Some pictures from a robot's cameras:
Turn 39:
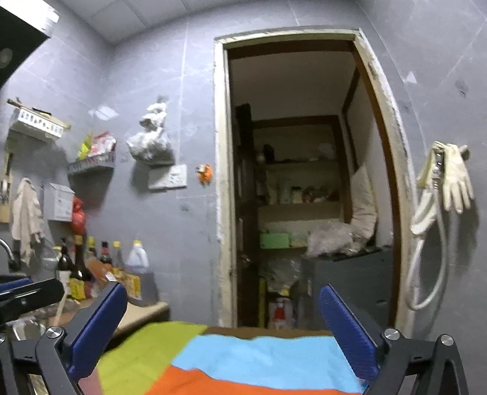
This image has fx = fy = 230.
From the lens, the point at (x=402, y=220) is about 74 cm away.
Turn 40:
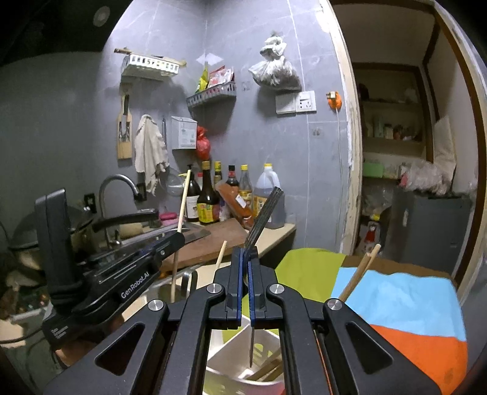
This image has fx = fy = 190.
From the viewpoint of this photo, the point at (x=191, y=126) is 84 cm away.
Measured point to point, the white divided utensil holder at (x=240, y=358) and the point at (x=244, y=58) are 107 cm apart.
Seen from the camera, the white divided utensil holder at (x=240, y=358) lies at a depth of 16 cm.
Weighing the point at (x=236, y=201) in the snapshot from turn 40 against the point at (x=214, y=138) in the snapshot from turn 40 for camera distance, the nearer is the point at (x=236, y=201) in the snapshot from turn 40.
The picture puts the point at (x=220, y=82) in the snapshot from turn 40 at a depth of 75 cm.
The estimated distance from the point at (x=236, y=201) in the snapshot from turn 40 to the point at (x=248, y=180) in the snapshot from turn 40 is 18 cm.
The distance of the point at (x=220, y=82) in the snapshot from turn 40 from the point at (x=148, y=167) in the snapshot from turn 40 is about 51 cm.
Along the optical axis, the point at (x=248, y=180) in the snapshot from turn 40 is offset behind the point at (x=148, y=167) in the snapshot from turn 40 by 16 cm.
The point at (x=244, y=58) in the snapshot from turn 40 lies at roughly 73 cm from the camera.
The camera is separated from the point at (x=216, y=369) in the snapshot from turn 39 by 34 cm.
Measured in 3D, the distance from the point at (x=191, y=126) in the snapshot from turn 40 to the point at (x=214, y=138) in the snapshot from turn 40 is 15 cm.
